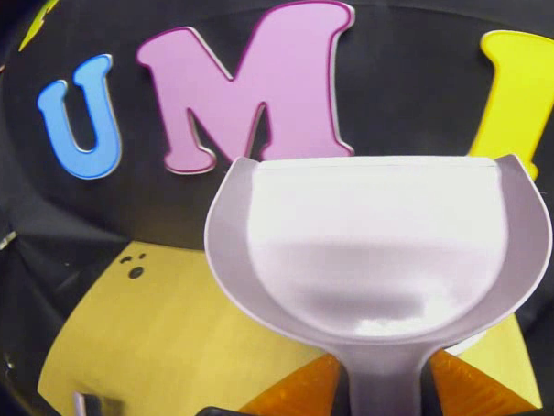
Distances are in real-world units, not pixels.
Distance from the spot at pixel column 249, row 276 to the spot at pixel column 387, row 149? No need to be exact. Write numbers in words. thirty-two centimetres
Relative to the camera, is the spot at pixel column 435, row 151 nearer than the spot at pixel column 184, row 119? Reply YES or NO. YES
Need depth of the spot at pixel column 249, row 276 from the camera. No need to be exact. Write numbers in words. eighteen centimetres
